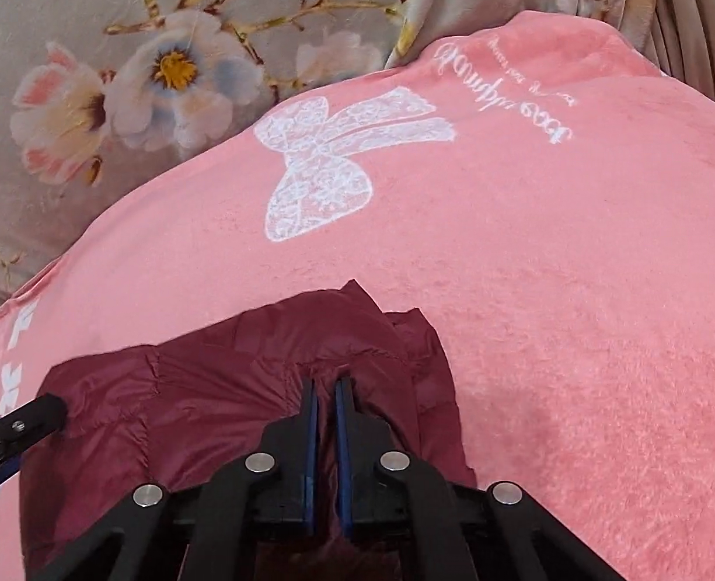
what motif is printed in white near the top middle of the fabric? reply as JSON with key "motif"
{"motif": "bow"}
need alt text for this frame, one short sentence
A black robot gripper holds the edge of a folded maroon quilted garment on soft fabric.
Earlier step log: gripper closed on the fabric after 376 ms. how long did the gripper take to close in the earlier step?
376 ms
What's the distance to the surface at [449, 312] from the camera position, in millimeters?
~214 millimeters
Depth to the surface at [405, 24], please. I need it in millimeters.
~414 millimeters
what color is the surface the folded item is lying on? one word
Pink
